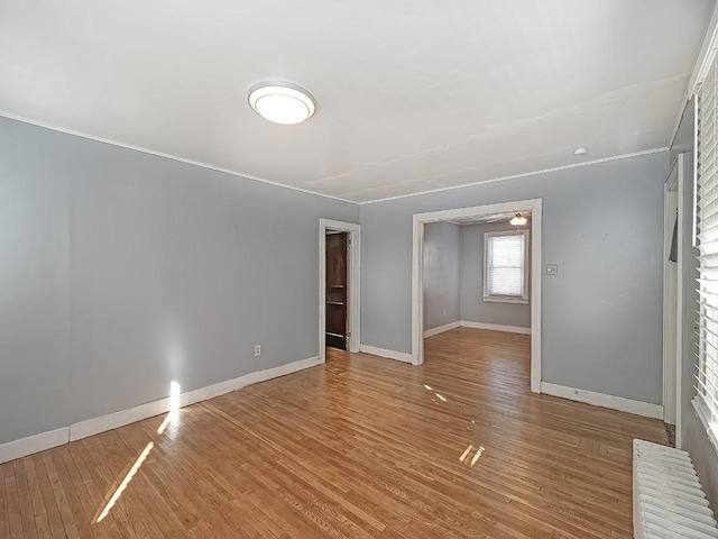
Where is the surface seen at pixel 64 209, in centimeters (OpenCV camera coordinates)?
(-240, -49, 269)

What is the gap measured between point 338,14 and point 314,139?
1442mm

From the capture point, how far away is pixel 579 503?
1995 mm

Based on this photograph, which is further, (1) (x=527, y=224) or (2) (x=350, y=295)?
(1) (x=527, y=224)

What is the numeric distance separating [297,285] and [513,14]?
374 cm

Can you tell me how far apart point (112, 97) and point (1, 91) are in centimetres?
68

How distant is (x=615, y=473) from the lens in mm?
2291

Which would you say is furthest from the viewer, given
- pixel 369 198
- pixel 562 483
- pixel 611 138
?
pixel 369 198

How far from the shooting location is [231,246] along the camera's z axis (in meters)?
3.83

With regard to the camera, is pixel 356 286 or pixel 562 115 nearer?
pixel 562 115

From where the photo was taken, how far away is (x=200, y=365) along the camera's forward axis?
3559mm

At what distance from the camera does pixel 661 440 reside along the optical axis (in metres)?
2.73

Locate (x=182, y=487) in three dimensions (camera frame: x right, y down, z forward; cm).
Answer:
(-114, 141, 214)

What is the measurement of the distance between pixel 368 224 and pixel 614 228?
127 inches

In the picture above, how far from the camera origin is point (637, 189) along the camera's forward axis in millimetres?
3230

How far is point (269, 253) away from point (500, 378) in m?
3.38

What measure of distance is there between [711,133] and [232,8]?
2.17 metres

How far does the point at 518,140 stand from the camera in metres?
2.87

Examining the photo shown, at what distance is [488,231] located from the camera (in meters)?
7.60

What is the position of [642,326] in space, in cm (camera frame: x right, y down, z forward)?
(276, 55, 321)

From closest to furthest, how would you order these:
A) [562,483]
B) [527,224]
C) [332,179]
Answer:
[562,483], [332,179], [527,224]

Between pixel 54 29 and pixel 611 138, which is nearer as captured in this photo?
pixel 54 29

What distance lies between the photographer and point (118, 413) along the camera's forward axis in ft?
9.68
